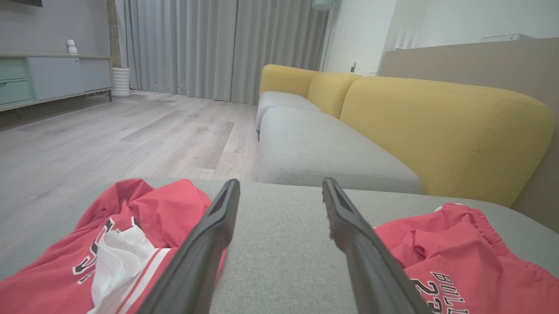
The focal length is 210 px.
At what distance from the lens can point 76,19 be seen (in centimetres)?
215.9

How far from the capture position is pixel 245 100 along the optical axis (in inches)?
144.78

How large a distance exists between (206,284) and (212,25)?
3.901 meters

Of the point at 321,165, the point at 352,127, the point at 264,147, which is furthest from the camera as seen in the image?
the point at 352,127

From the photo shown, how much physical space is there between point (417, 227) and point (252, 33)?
3.687 meters

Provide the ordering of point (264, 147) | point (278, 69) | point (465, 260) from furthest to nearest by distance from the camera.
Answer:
1. point (278, 69)
2. point (264, 147)
3. point (465, 260)

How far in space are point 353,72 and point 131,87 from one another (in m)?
3.408

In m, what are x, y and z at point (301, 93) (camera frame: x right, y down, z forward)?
(0.283, -0.964, 2.796)

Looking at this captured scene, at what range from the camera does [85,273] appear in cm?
20.9

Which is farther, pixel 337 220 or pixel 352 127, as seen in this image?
pixel 352 127

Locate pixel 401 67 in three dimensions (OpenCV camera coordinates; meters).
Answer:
(0.874, -0.706, 1.497)

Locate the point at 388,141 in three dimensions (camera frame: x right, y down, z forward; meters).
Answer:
(0.540, -0.126, 1.053)

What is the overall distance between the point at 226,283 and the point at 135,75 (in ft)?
13.540

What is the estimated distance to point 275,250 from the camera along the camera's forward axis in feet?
0.966

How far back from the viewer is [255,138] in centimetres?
197.8

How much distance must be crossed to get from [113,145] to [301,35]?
3.103 metres

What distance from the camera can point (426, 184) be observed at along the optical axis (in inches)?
31.08

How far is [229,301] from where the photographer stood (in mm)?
224

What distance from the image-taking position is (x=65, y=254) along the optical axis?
22.8 cm

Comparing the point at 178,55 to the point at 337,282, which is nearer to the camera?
the point at 337,282

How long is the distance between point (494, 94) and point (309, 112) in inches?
39.87

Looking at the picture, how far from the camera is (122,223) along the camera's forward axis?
0.806 ft

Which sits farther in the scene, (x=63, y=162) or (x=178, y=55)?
(x=178, y=55)
